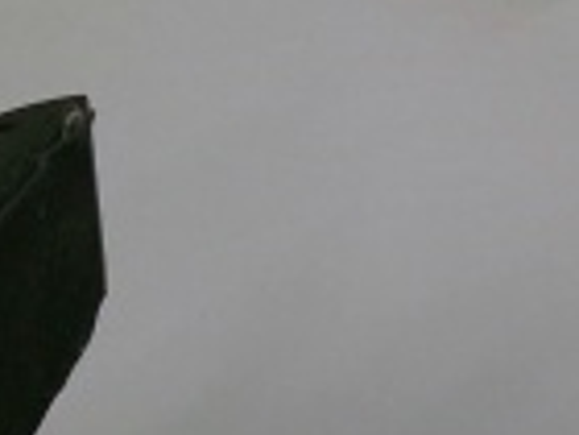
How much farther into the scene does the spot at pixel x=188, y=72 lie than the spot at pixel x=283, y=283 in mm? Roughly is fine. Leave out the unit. 54
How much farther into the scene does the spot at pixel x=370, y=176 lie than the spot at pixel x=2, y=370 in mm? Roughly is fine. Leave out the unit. 172
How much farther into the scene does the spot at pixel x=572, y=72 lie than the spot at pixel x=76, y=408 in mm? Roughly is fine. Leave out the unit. 62
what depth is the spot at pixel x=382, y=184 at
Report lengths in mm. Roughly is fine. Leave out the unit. 250
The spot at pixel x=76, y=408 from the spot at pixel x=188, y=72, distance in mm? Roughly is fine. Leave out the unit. 115
